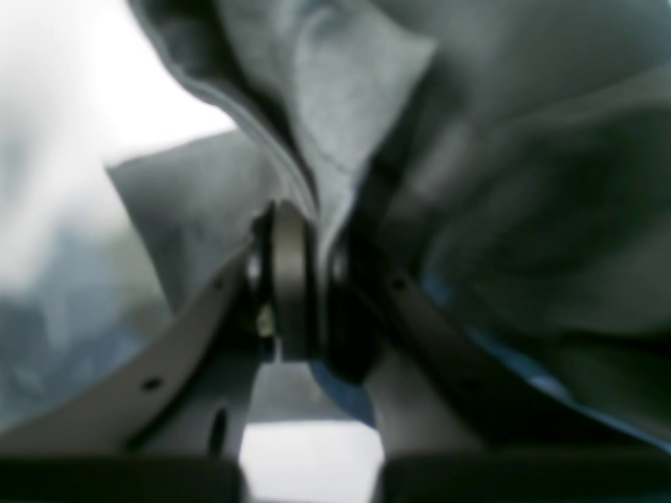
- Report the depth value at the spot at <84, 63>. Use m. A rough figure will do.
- It's about 0.17 meters away.
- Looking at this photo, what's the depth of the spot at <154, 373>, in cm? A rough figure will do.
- I'd estimate 6 centimeters.
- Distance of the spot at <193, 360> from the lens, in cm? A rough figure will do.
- Looks like 6 centimeters.
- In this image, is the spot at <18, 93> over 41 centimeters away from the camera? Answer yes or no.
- No
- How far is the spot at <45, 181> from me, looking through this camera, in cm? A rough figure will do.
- The camera is 19 centimeters from the spot at <45, 181>.
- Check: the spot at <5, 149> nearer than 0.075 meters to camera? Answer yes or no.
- No
